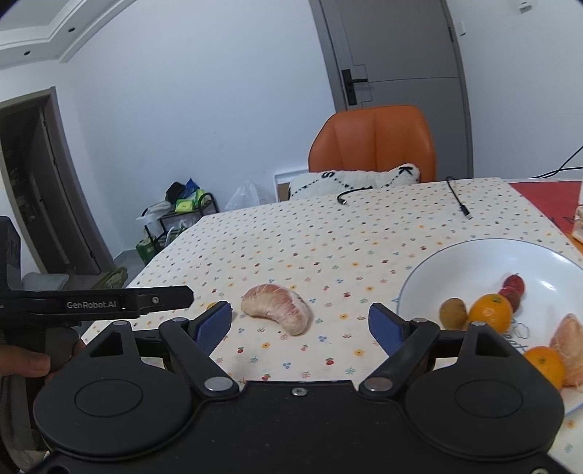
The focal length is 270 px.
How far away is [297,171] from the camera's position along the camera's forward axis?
1766mm

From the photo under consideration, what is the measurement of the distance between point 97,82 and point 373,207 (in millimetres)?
2595

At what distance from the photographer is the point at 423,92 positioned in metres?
1.367

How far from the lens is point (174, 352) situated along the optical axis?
0.220 feet

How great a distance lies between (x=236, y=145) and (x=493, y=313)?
1832mm

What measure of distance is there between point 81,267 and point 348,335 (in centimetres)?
333.1

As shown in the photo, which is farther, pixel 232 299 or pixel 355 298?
pixel 232 299

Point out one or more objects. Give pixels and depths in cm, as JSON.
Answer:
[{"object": "white plate", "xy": [474, 263], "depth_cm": 23.3}, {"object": "brownish round fruit", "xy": [453, 312], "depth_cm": 18.7}]

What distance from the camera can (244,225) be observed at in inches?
20.65

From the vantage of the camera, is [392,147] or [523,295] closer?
[523,295]

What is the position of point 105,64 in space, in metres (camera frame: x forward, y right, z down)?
(1.509, -1.667, -1.507)

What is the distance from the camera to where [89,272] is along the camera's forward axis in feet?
7.720

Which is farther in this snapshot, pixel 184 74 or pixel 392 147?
pixel 184 74

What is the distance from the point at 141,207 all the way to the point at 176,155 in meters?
0.650

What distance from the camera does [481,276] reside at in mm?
226

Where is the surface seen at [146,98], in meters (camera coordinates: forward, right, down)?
(1.649, -1.182, -1.089)

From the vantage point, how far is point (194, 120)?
1.701 metres

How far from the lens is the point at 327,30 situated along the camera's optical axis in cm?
128.0
